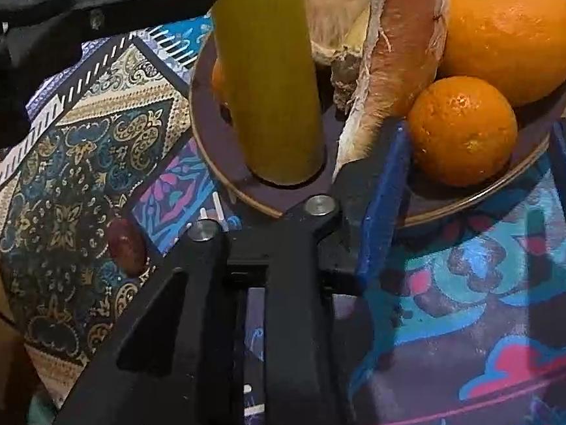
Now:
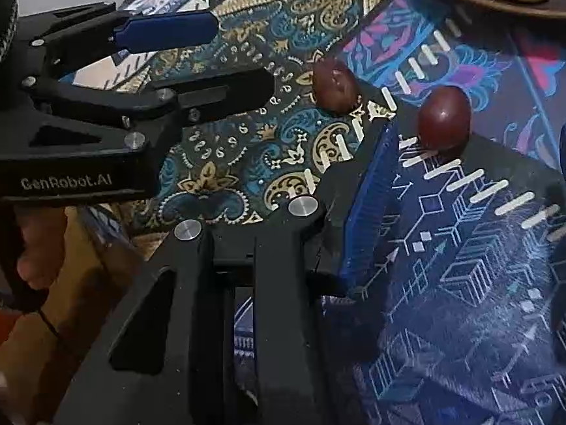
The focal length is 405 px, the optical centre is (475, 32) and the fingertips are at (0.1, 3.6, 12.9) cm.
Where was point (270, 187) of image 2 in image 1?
[90, 332]
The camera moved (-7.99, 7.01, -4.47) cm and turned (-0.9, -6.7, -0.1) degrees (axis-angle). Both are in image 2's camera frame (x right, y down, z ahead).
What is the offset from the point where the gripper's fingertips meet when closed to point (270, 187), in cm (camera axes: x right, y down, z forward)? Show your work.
Match in image 1: (90, 332)
Lens distortion: too large to triangulate
Depth: about 14.0 cm
Right of the camera: about -8.3 cm
Down from the camera: about 6.3 cm
Offset = (right, down, depth) - fingertips = (-8.3, 6.3, 14.0) - (0.1, 3.6, 12.9) = (-8.4, 2.7, 1.1) cm
Between the fingers? no
